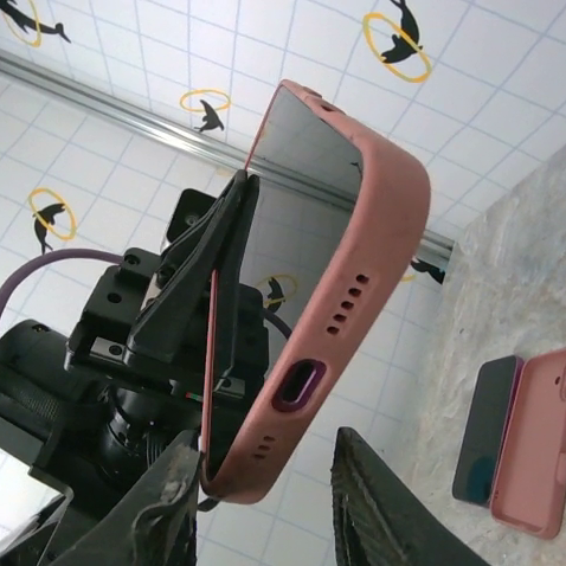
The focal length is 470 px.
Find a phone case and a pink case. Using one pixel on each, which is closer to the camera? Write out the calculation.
Phone case: at (529, 491), depth ≈ 36.8 cm
Pink case: at (377, 248), depth ≈ 7.8 cm
Comparison: 7.8 < 36.8
Closer: pink case
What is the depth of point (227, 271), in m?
0.184
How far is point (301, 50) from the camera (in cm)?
61.2
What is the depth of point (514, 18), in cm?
47.3
